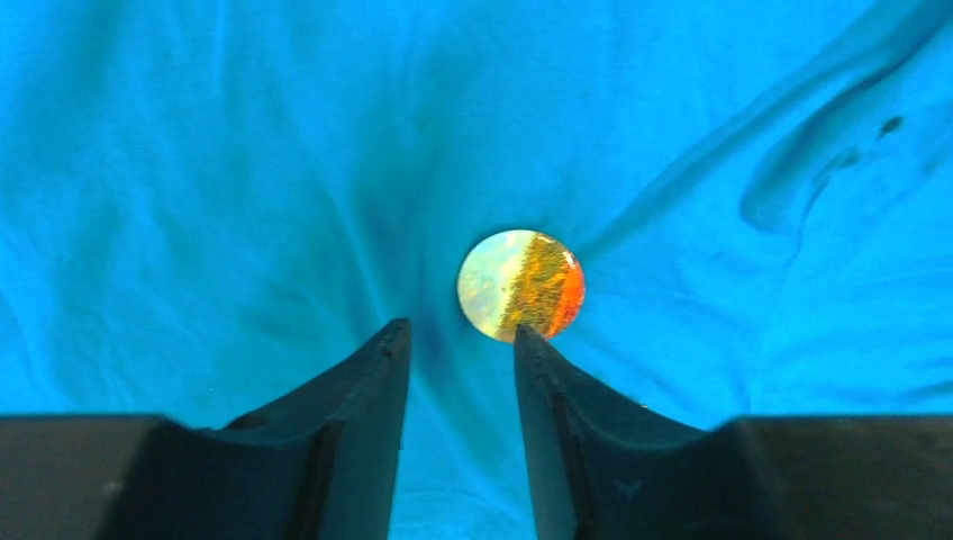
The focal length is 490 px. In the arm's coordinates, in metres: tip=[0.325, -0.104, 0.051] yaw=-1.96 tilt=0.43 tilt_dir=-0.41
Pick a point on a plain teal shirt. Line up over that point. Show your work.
Plain teal shirt: pixel (225, 169)
Going straight down, the gripper lands at: (460, 291)
Error right in the picture ~ -0.076 m
Error up in the picture ~ 0.043 m
Picture right, in the arm's axes = (cos(yaw), sin(yaw)) = (cos(-1.96), sin(-1.96)) = (-0.379, -0.925)
Picture up, in the arm's axes = (-sin(yaw), cos(yaw)) = (0.925, -0.379)
Move = error right * picture right + error up * picture up = -0.076 * (-0.379, -0.925) + 0.043 * (0.925, -0.379) = (0.069, 0.054) m
Goal = tip + move = (0.325, -0.104) + (0.069, 0.054) = (0.394, -0.050) m
Distance to move = sqrt(0.069**2 + 0.054**2) = 0.088 m
Already lined up (within 0.02 m)? 0.088 >= 0.02, so no
